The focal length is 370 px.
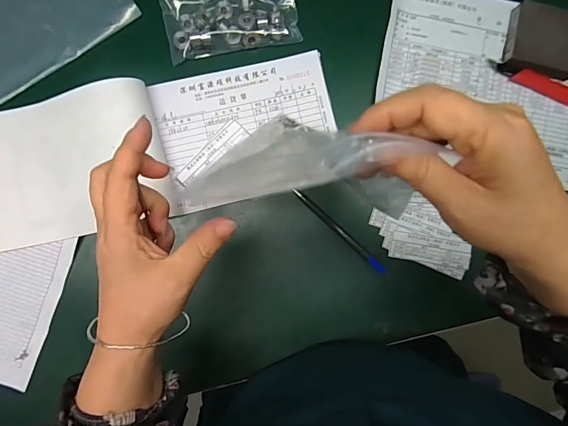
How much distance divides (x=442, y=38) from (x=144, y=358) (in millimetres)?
443

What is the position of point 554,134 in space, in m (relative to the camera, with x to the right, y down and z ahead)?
(0.322, -0.093, 0.416)

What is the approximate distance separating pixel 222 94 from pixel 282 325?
0.278m

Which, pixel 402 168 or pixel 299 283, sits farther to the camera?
pixel 299 283

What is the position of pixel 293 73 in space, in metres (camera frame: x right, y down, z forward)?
(0.011, -0.158, 0.413)

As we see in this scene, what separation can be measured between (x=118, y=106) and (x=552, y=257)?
15.43 inches

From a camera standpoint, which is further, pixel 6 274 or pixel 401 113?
pixel 6 274

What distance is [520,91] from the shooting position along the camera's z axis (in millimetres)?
417

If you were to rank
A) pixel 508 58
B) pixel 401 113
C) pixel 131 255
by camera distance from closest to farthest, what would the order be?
pixel 401 113
pixel 131 255
pixel 508 58

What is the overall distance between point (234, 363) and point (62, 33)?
1.364 ft

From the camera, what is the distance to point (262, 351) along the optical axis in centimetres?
43.6

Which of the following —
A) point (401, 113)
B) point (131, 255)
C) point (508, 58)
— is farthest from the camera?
point (508, 58)

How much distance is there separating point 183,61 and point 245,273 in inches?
9.95

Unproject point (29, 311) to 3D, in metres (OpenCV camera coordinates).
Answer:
(-0.279, 0.109, 0.421)

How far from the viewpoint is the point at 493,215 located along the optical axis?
0.159m

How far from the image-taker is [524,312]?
205mm

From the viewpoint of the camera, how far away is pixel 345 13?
1.348ft

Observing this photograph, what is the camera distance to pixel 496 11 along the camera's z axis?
16.49 inches

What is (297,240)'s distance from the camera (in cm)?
45.6

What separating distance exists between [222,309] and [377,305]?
0.603 feet

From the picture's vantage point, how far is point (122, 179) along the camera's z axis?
8.60 inches

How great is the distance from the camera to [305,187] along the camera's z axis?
425 mm

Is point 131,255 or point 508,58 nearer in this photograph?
point 131,255
